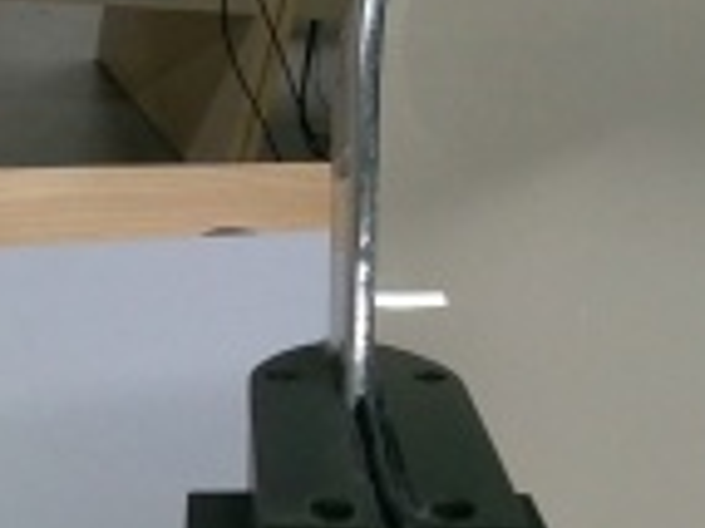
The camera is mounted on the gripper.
Q: Work out how far point (12,456) is from point (36,387).
A) 0.114 meters
B) 0.018 meters
C) 0.062 meters
D) 0.034 meters
A: D)
Q: Which has more distance from the camera: point (219,81) or point (36,387)?
A) point (36,387)
B) point (219,81)
A: B)
Q: How far does the camera sit from point (396,209)?
A) 0.090 meters
B) 0.030 meters
C) 0.156 meters
D) 0.052 meters
A: C)
Q: Quick check: how far is point (219,81) from point (470,91)?
A) 2.427 meters
B) 1.604 meters
C) 3.674 meters
D) 5.561 meters
A: B)
Q: I want to know how far point (12,456) is from the camera.
A) 0.302 meters
B) 0.611 meters
A: A)
Q: Check whether the distance from the camera to point (638,214) exceeds 0.4 meters.
A) Yes
B) No
A: B)
